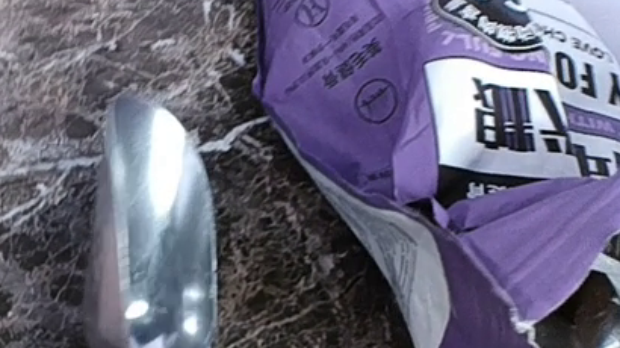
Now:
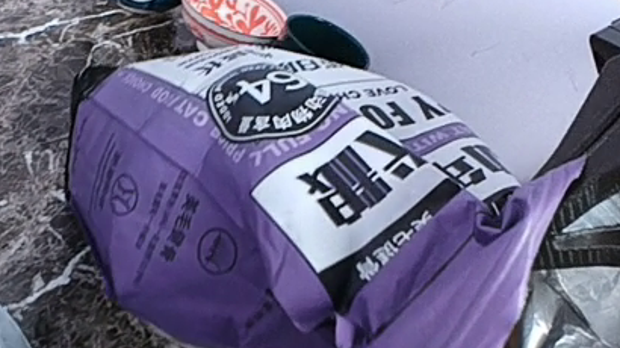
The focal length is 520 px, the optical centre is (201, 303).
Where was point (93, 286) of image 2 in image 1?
[254, 164]
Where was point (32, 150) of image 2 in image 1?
[212, 0]
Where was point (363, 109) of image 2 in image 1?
moved
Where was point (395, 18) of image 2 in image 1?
[591, 13]
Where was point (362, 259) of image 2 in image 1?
moved
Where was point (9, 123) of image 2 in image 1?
out of view
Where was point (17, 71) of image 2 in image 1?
out of view
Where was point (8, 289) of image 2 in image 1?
hidden
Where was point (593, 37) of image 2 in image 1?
out of view
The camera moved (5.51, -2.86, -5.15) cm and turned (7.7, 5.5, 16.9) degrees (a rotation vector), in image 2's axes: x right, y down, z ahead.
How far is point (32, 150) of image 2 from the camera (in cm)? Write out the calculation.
In image 1: (212, 0)
Lens distortion: too large to triangulate
Depth ≈ 37.0 cm
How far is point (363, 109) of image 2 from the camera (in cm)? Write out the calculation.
In image 1: it moved, so can't triangulate
Depth ≈ 20.3 cm
